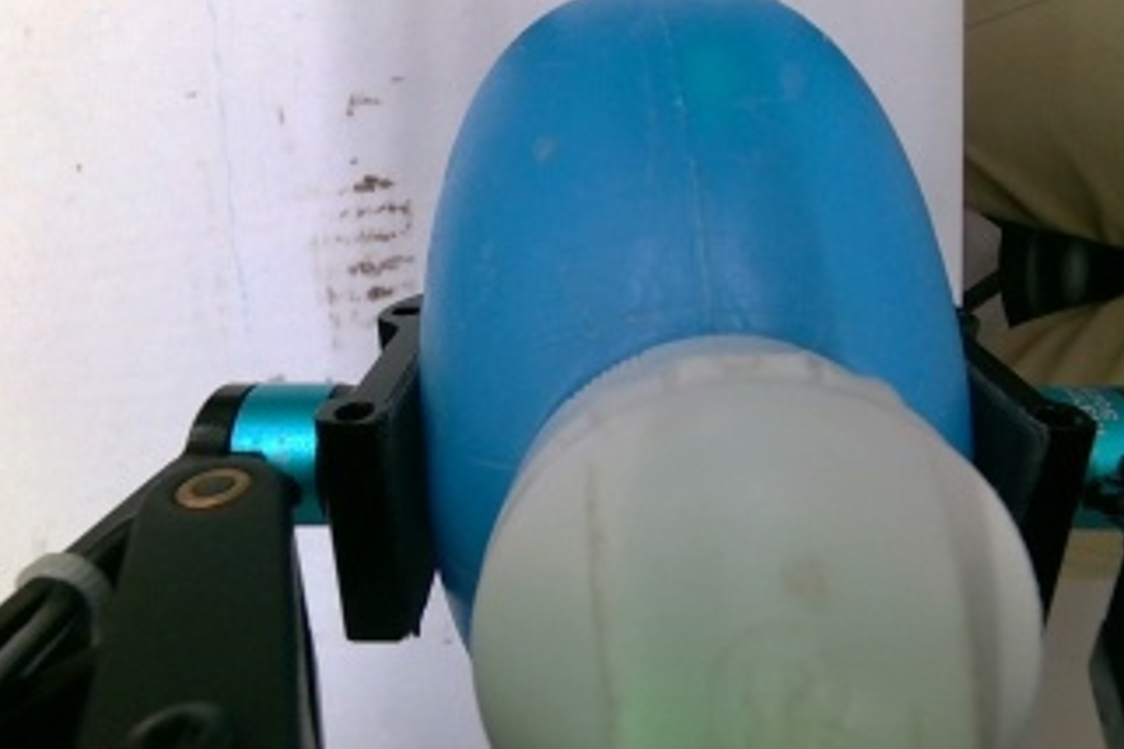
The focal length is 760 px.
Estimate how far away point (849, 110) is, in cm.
9.1
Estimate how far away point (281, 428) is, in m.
0.09
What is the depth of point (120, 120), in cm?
32.0
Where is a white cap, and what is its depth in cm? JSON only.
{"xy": [758, 582], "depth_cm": 5.4}
